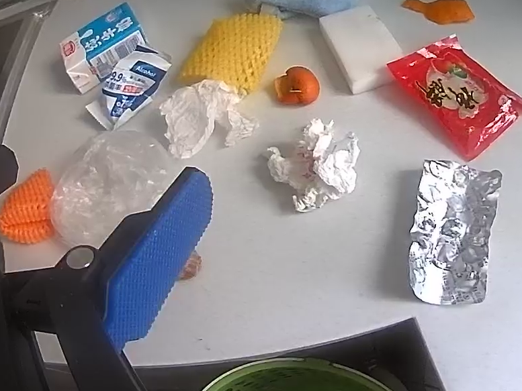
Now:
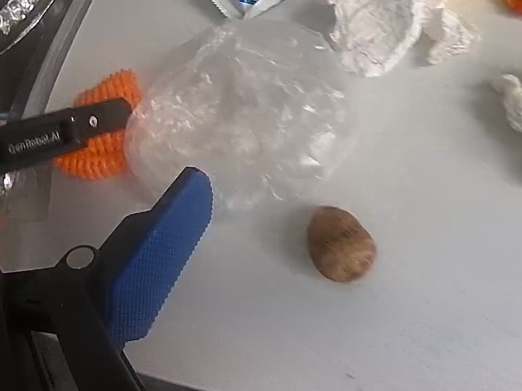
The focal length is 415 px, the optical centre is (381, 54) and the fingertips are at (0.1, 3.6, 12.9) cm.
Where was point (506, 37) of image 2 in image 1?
[277, 121]
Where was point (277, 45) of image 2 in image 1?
[129, 146]
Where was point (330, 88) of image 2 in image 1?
[159, 169]
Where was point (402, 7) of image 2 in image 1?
[202, 113]
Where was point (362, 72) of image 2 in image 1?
[180, 156]
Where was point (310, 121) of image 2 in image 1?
[151, 189]
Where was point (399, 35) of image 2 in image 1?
[202, 131]
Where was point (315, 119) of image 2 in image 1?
[153, 188]
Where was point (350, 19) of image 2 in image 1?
[174, 124]
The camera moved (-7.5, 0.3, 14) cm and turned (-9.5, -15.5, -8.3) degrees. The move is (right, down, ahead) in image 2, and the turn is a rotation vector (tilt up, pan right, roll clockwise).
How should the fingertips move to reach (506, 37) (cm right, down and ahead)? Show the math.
Same point in image 1: (277, 121)
Lens distortion: too large to triangulate
Estimated depth ≈ 25.0 cm
Right of the camera ≈ 7.7 cm
Down from the camera ≈ -1.1 cm
From the fingertips = (right, down, depth) - fingertips = (7.7, -1.1, 25.0) - (0.1, 3.6, 12.9) = (7.6, -4.7, 12.1) cm
Between the fingers? no
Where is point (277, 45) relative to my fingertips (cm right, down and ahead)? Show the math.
Same point in image 1: (129, 146)
Lens distortion: too large to triangulate
Estimated depth ≈ 23.5 cm
Right of the camera = (x - centre x) * depth / focal length = (277 - 381) * 23.5 / 415 = -5.9 cm
Down from the camera = (y - centre y) * depth / focal length = (45 - 54) * 23.5 / 415 = -0.5 cm
From the fingertips = (right, down, depth) - fingertips = (-5.9, -0.5, 23.5) - (0.1, 3.6, 12.9) = (-6.0, -4.1, 10.6) cm
Between the fingers? no
